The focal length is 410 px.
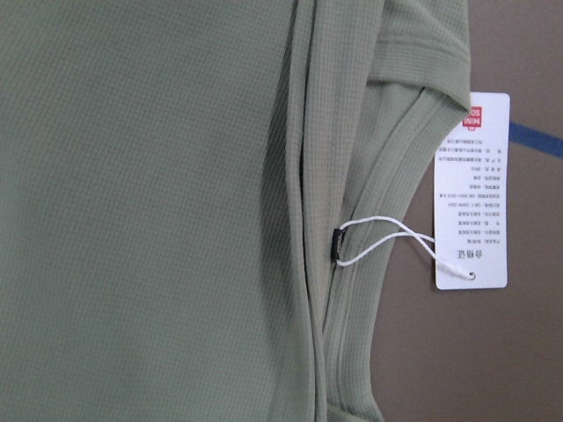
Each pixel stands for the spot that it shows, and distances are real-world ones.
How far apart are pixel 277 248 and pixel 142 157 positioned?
0.074 m

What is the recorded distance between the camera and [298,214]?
189 millimetres

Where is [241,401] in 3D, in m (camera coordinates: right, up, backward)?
(-0.019, -0.089, -0.188)

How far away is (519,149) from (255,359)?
6.77 inches

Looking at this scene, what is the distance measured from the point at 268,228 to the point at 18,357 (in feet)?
0.400

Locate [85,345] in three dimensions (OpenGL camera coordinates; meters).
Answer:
(-0.087, -0.060, -0.179)

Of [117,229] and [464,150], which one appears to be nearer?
[117,229]

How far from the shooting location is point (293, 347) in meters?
0.193

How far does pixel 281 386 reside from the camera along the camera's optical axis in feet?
0.631

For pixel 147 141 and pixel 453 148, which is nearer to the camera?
pixel 147 141

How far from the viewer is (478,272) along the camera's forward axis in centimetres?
20.9

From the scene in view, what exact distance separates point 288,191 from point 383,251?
0.057 m

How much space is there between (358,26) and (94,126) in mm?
130

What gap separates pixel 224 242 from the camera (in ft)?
0.613

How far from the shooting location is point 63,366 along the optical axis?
178mm

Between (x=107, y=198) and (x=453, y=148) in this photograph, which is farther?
(x=453, y=148)

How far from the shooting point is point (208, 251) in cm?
18.6

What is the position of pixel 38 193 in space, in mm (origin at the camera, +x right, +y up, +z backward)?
(-105, 7, -175)

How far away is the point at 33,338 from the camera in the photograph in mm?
176

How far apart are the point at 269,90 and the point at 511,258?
15.2 cm

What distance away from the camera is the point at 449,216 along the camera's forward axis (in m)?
0.208
